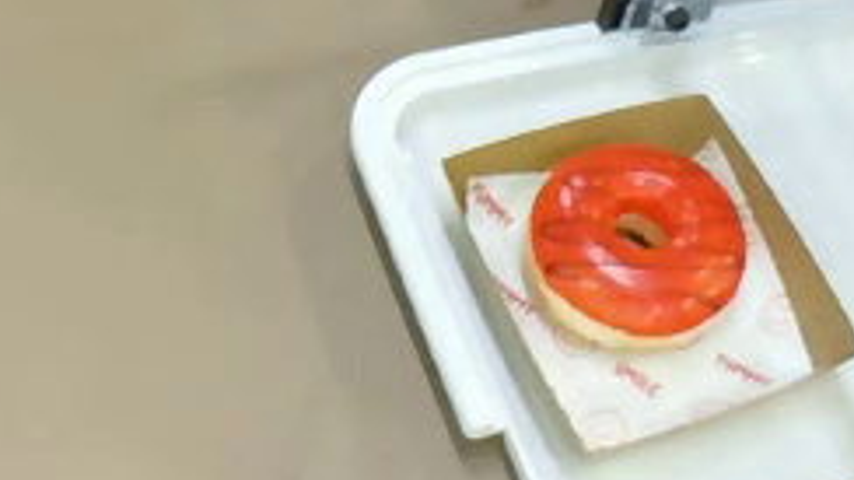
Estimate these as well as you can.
Prompt: If I add a logo on one half, which half makes it overlap the red donut, right or left?
1) left
2) right
Response: 2

Prompt: For the slowest grab of the red donut, should the gripper parked at the left or right edge of the picture be used?
1) right
2) left
Response: 2

